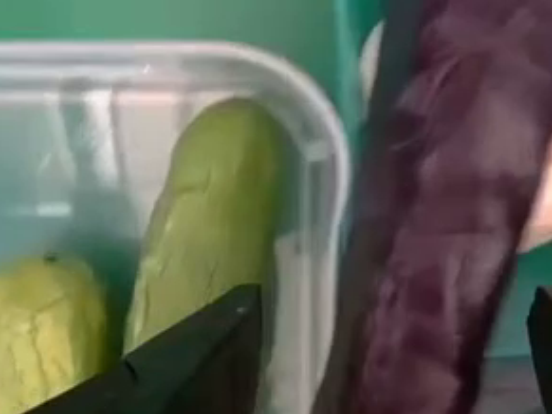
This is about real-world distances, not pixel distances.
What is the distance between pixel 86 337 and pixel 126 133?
0.066 m

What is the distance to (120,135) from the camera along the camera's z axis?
0.194 m

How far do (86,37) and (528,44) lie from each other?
5.34 inches

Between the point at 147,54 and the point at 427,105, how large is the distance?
0.113 meters

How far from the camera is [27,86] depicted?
19.3 centimetres

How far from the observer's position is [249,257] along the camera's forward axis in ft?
0.517

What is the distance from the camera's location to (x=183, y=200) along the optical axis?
0.515ft

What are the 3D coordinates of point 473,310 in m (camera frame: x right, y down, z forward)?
(0.033, 0.017, 0.102)

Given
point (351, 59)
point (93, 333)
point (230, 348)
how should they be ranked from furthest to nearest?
point (351, 59) > point (93, 333) > point (230, 348)

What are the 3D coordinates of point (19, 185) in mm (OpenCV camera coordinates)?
(-80, -7, 199)

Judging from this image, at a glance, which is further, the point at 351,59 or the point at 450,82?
the point at 351,59

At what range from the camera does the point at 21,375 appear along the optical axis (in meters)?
0.155

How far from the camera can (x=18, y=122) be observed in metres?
0.195

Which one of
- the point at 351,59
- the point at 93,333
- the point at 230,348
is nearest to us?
the point at 230,348

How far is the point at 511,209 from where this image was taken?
101 millimetres

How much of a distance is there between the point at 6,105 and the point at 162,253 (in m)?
0.080

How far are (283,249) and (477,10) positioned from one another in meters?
0.107

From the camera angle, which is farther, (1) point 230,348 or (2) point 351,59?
(2) point 351,59

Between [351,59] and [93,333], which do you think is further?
[351,59]

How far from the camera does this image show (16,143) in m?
0.196

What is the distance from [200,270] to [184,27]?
0.256 ft

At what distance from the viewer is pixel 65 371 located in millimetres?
156

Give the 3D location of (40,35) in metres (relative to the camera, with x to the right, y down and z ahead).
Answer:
(-0.070, -0.052, 0.190)
